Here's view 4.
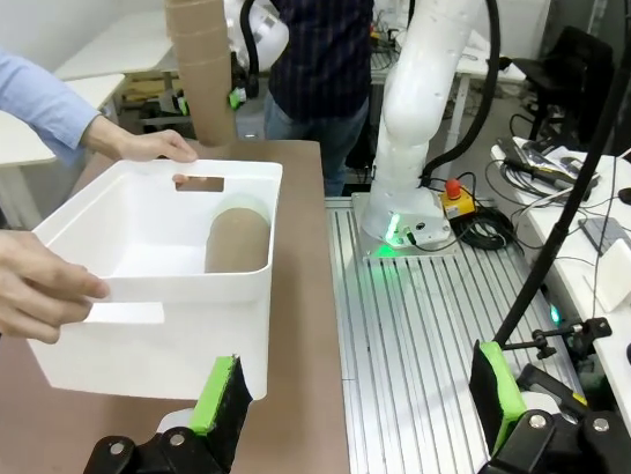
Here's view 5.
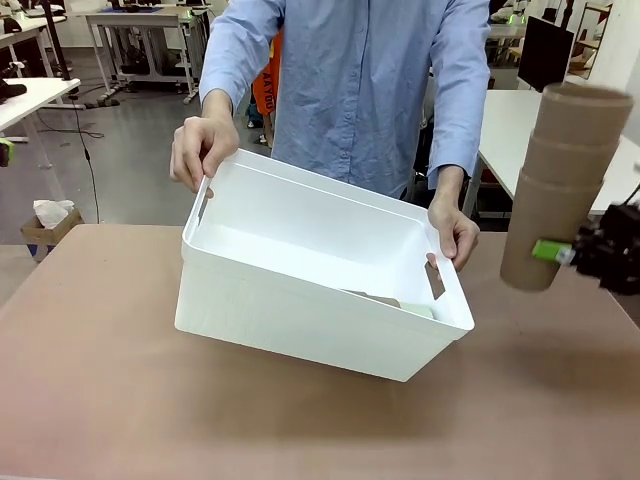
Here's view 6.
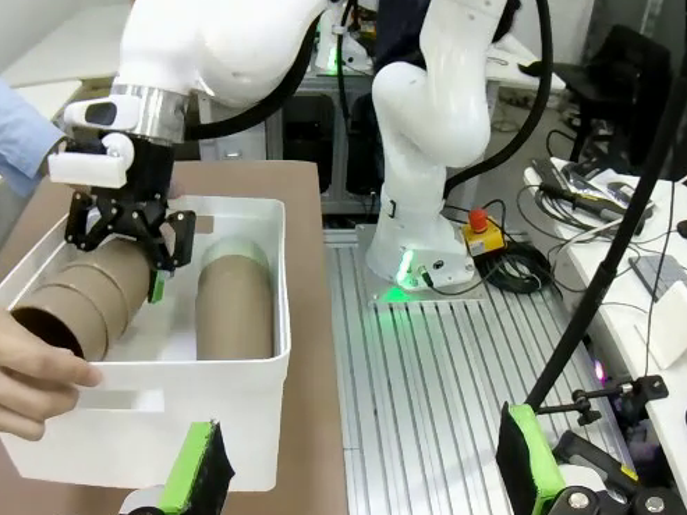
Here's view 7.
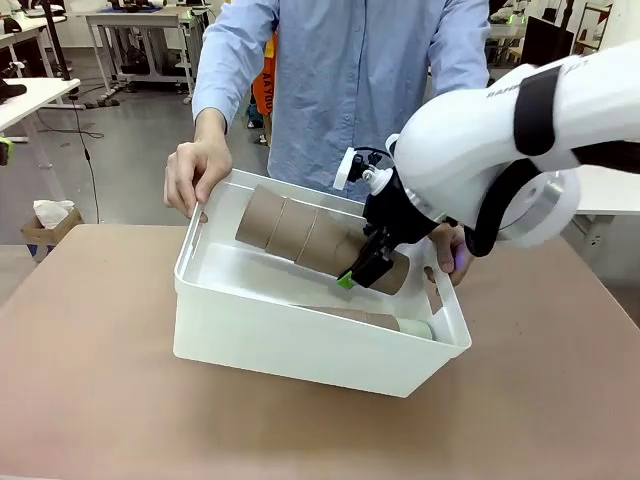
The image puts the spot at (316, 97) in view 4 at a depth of 1110 millimetres.
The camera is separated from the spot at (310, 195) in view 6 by 979 millimetres.
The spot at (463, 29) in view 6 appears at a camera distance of 651 millimetres.
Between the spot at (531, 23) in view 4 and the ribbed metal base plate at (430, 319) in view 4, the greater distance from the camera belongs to the spot at (531, 23) in view 4.
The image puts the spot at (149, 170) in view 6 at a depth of 461 millimetres.
